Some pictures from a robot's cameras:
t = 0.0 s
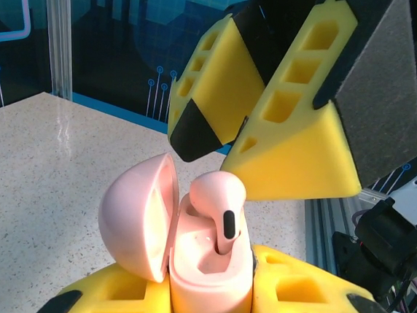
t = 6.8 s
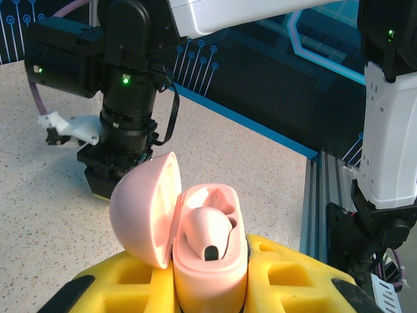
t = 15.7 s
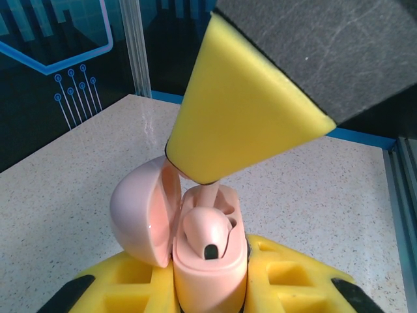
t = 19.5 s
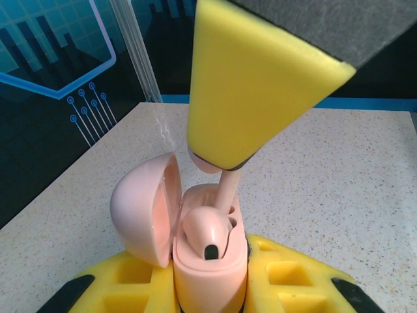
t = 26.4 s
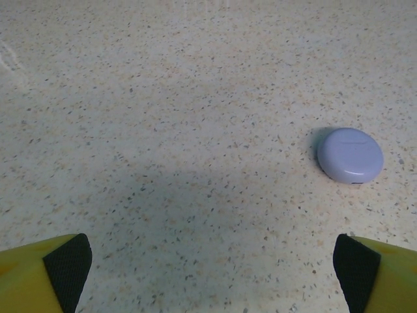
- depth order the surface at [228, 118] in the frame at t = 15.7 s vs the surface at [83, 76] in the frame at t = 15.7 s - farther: The surface at [83, 76] in the frame at t = 15.7 s
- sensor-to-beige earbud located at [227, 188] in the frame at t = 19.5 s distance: 7.9 cm
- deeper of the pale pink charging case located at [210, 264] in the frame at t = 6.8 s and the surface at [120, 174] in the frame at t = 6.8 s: The surface at [120, 174] in the frame at t = 6.8 s
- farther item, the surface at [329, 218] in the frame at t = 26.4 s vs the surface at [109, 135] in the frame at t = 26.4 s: The surface at [109, 135] in the frame at t = 26.4 s
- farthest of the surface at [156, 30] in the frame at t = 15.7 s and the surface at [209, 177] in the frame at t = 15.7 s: The surface at [156, 30] in the frame at t = 15.7 s
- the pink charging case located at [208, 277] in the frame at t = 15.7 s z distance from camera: 6.3 cm
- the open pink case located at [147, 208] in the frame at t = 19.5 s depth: 6.4 cm
